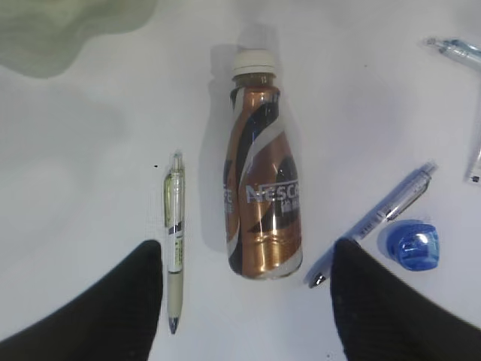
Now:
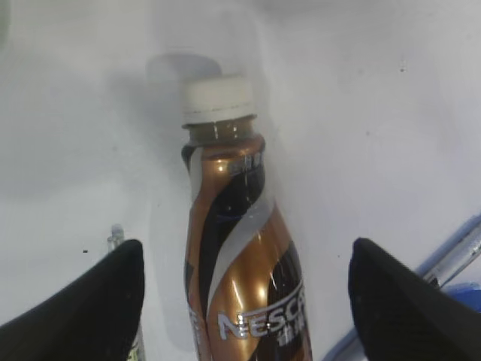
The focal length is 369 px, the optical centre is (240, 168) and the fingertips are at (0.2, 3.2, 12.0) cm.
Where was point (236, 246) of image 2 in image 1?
[260, 145]
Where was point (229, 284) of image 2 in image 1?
[254, 167]
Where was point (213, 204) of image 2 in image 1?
[249, 120]
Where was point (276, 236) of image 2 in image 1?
[283, 146]
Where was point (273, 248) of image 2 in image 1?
[281, 151]
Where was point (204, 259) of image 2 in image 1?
[240, 153]
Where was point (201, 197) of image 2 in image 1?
[241, 116]
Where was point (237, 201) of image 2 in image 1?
[262, 119]
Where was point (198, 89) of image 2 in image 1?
[245, 54]
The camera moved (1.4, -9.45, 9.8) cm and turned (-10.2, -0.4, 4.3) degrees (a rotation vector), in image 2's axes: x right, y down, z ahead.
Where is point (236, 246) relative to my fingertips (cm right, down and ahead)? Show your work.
Match in image 1: (260, 145)
Lens distortion: small
Without the rotation = (260, 145) rotated by (10.2, 0.4, -4.3) degrees = (259, 76)
Parallax in y = 76 - 246 = -170 px
Pixels from centre = 76 - 168 = -92 px
Depth = (focal length * move down - pixels from centre * move ahead) / parallax = (369 * (-9.45) - (-92) * 9.8) / (-170) = (-3487.05 - (-901.6)) / (-170) = -2585.45 / (-170) = 15.2 cm
Right of the camera = (x - centre x) * depth / focal length = (236 - 240) * 15.2 / 369 = -0.2 cm
Down from the camera = (y - centre y) * depth / focal length = (246 - 168) * 15.2 / 369 = 3.2 cm
Offset = (right, down, depth) - fingertips = (-0.2, 3.2, 15.2) - (0.2, 3.2, 12.0) = (-0.4, 0.0, 3.2) cm
Between the fingers? no
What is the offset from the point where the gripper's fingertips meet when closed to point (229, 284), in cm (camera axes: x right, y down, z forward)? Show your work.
Match in image 1: (254, 167)
Lens distortion: small
Without the rotation = (254, 167) rotated by (10.2, 0.4, -4.3) degrees = (254, 99)
Parallax in y = 99 - 284 = -185 px
Pixels from centre = 99 - 168 = -69 px
Depth = (focal length * move down - pixels from centre * move ahead) / parallax = (369 * (-9.45) - (-69) * 9.8) / (-185) = (-3487.05 - (-676.2)) / (-185) = -2810.85 / (-185) = 15.2 cm
Right of the camera = (x - centre x) * depth / focal length = (229 - 240) * 15.2 / 369 = -0.5 cm
Down from the camera = (y - centre y) * depth / focal length = (284 - 168) * 15.2 / 369 = 4.8 cm
Offset = (right, down, depth) - fingertips = (-0.5, 4.8, 15.2) - (0.2, 3.2, 12.0) = (-0.7, 1.6, 3.2) cm
Between the fingers? no
